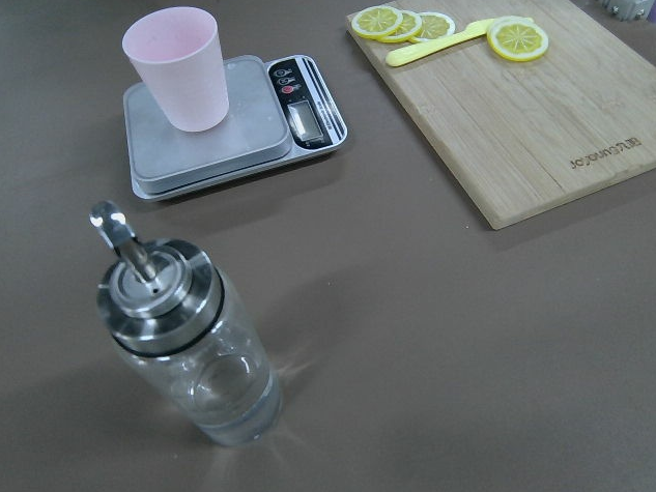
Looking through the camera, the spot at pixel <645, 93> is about 0.449 m away.
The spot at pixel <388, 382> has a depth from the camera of 0.339 m.
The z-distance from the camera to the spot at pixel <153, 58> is 0.419 m.
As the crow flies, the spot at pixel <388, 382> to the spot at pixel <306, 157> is 0.215 m.
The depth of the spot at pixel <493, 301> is 0.365 m.
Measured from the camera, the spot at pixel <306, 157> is 0.441 m away.
